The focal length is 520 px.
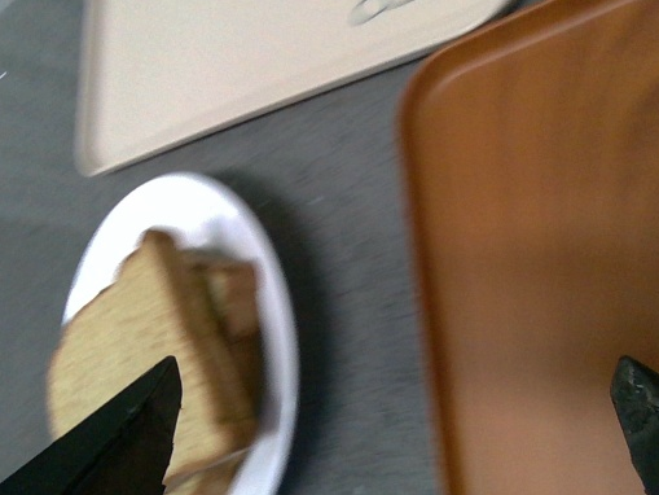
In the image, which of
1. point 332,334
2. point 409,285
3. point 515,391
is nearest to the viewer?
point 515,391

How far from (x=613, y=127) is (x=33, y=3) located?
2.156 feet

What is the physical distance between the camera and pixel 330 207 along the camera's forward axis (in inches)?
10.44

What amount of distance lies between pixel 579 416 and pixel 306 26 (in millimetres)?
237

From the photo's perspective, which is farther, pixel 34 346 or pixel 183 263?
pixel 34 346

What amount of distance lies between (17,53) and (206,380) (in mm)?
596

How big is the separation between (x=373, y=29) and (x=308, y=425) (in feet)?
0.66

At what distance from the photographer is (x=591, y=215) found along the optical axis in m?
0.18

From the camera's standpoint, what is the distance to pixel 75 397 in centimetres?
27.6

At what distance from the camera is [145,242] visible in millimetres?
242

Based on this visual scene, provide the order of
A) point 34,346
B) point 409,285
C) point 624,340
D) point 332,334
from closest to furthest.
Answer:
point 624,340 < point 409,285 < point 332,334 < point 34,346

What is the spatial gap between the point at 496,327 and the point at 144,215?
8.85 inches

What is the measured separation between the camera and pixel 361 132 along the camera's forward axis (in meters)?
0.26

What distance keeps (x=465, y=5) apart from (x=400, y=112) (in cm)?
5.1

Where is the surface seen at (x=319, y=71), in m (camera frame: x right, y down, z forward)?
(-0.005, -0.094, 0.277)

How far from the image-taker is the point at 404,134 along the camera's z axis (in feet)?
0.75

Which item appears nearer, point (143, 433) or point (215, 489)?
point (143, 433)

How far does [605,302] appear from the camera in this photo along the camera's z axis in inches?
6.91

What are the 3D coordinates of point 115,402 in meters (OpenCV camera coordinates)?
(-0.035, 0.025, 0.084)

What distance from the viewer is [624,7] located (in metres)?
0.18

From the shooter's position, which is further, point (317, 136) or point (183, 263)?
point (317, 136)

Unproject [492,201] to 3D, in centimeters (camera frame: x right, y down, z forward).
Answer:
(6.6, -1.9, 20.6)

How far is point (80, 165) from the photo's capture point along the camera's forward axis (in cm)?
47.7
